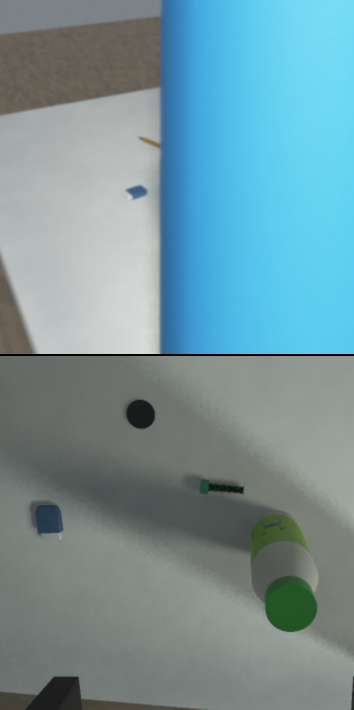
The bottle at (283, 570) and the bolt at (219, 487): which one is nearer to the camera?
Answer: The bottle, by the look of it.
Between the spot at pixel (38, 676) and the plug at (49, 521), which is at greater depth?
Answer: The spot at pixel (38, 676), by depth.
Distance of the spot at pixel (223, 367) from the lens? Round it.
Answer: Looks like 13 inches.
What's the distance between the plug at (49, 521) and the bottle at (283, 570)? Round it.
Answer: Around 9 inches, point to point.
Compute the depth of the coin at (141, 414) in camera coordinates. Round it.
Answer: It's 14 inches away.
